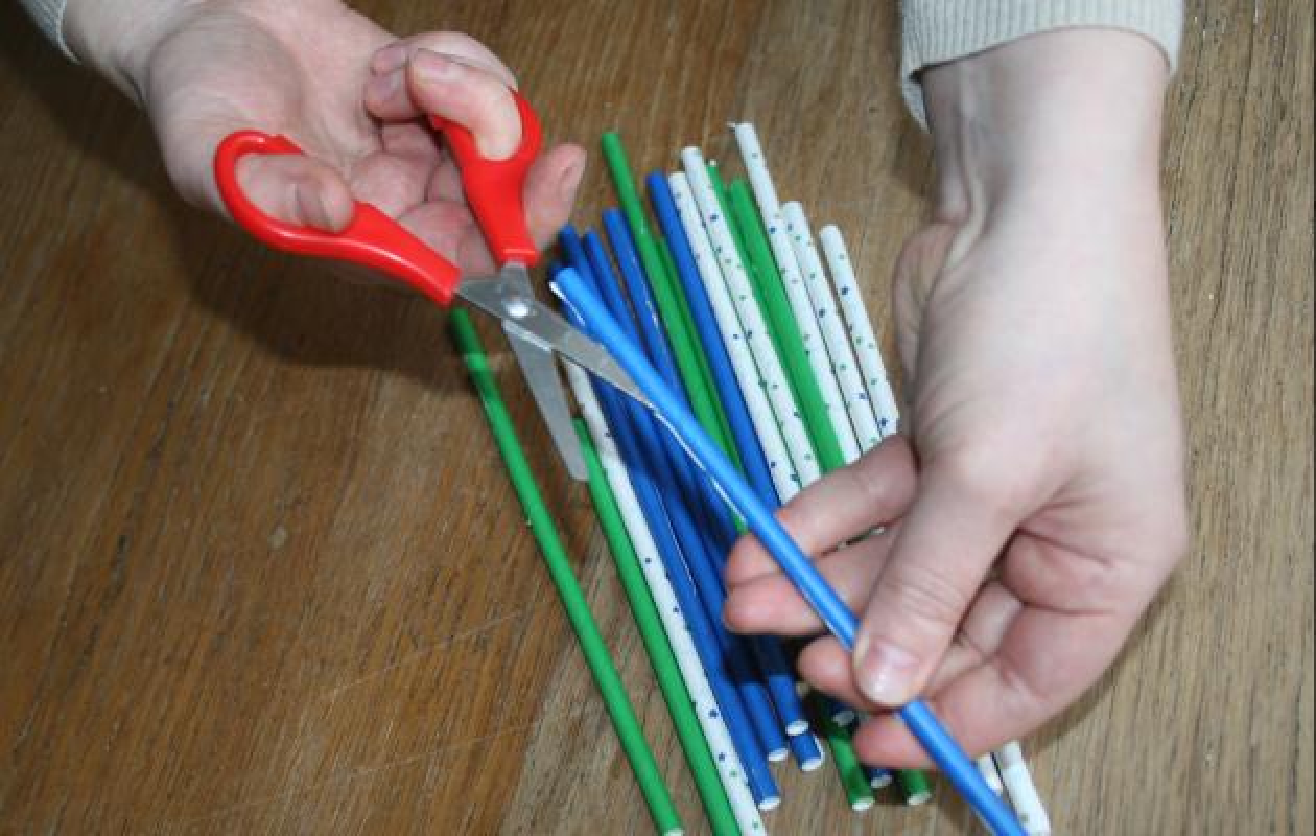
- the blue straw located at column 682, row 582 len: 0.179 m
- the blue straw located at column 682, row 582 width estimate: 0.006 m
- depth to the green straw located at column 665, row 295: 0.718 m
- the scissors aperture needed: 0.057 m
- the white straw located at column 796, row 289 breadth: 0.005 m
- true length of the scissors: 0.133 m
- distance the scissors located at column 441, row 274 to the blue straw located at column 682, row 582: 0.131 m
